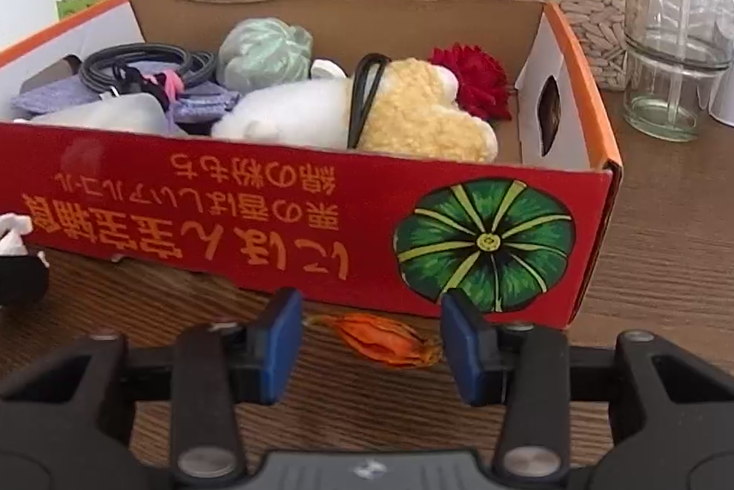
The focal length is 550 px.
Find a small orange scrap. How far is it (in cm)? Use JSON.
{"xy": [382, 339], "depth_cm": 17.6}
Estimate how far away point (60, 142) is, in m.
0.187
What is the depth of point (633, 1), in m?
0.319
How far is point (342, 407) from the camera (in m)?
0.167
